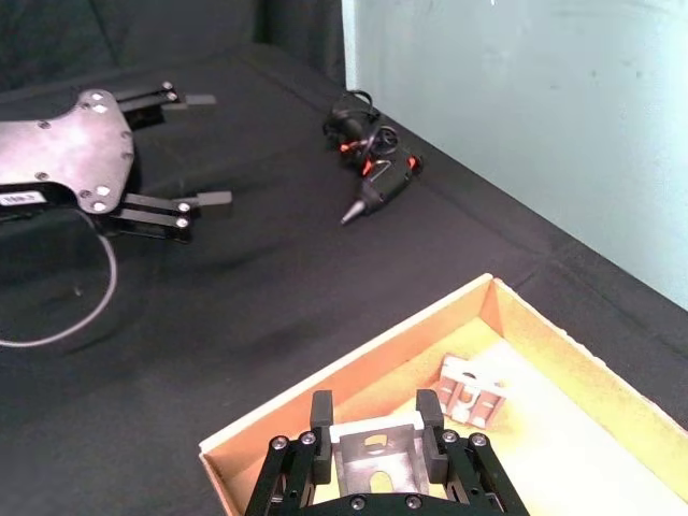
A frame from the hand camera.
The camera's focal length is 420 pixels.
Between the angle iron at [374, 452] and the spot at [469, 200], the one lying at greater depth is the spot at [469, 200].
The distance from the angle iron at [374, 452] to the spot at [198, 339] is 7 inches.
Depth-wise, of the spot at [517, 366] and the spot at [350, 464], the nearer is the spot at [350, 464].
Between the spot at [469, 200] and the spot at [350, 464], the distance is 12 inches.
In this image, the depth of the spot at [141, 362] is roughly 11 inches.
The camera sees the spot at [212, 332] at a depth of 11 inches.
